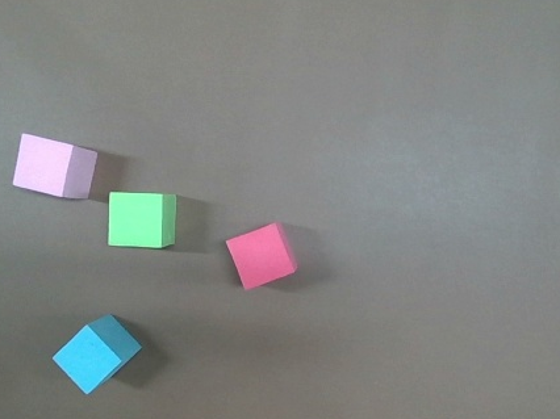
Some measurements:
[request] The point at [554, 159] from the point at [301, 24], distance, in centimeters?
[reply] 33.5 cm
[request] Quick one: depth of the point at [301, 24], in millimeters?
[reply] 615 mm
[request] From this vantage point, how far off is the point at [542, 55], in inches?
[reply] 22.8 in
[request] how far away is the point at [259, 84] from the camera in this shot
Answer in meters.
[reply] 0.620 m
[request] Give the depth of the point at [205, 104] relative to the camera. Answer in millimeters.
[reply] 628 mm
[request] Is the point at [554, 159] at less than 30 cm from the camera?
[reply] nope
